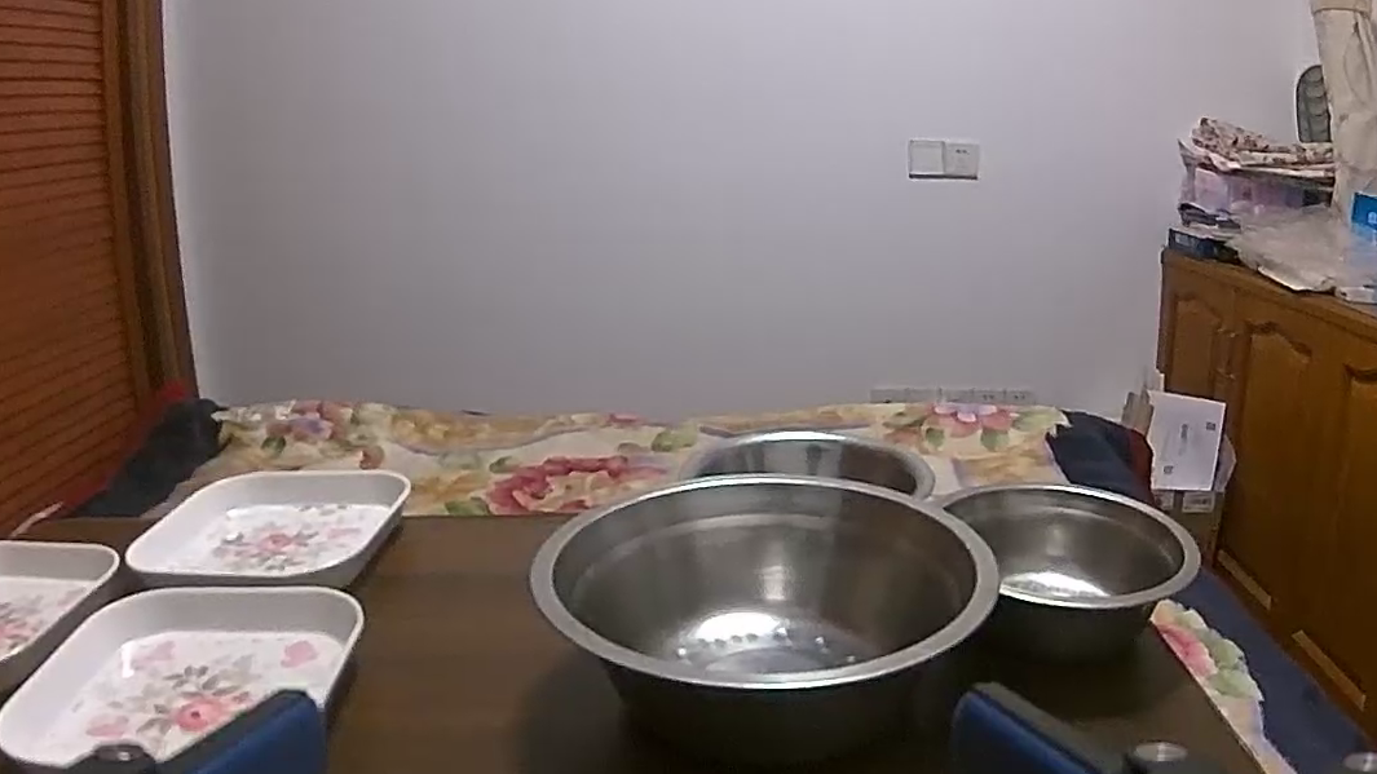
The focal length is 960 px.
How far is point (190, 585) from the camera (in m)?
0.444
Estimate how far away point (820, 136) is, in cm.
212.2
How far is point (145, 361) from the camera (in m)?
1.400
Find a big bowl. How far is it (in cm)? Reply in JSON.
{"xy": [766, 618], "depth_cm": 41.9}
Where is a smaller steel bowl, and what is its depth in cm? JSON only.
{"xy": [1089, 560], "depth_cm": 43.1}
